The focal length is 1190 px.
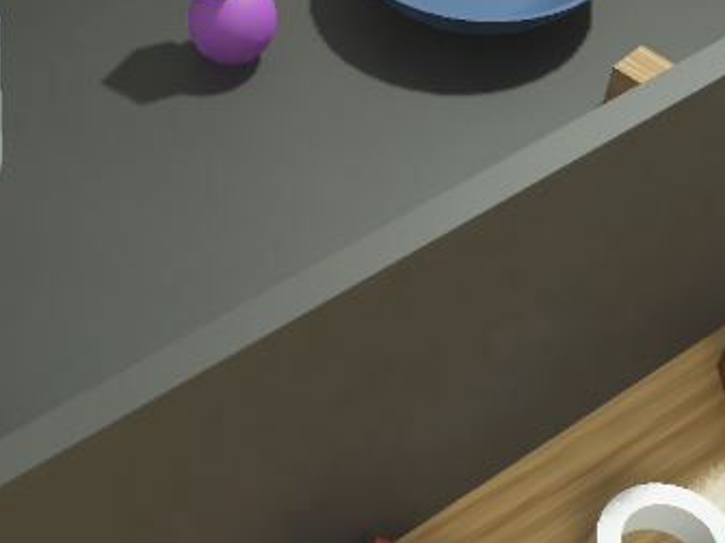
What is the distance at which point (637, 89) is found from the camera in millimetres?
333

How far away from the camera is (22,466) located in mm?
249

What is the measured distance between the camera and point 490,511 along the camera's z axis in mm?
440

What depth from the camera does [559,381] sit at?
423 millimetres

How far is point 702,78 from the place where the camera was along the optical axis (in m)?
0.337

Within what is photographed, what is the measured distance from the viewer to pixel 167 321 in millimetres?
482

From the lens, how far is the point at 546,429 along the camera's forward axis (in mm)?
450
